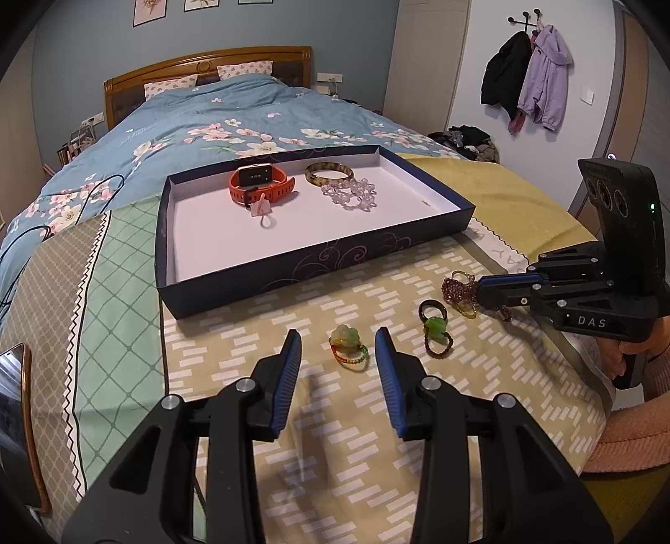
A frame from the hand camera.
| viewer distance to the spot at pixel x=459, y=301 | 7.3 inches |
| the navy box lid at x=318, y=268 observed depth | 7.3 inches |
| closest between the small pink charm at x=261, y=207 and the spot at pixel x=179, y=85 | the small pink charm at x=261, y=207 |
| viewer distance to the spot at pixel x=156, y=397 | 4.2 inches |
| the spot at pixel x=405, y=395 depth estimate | 2.9 inches |
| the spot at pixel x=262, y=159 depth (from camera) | 11.3 inches |
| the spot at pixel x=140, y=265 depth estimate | 7.0 inches |
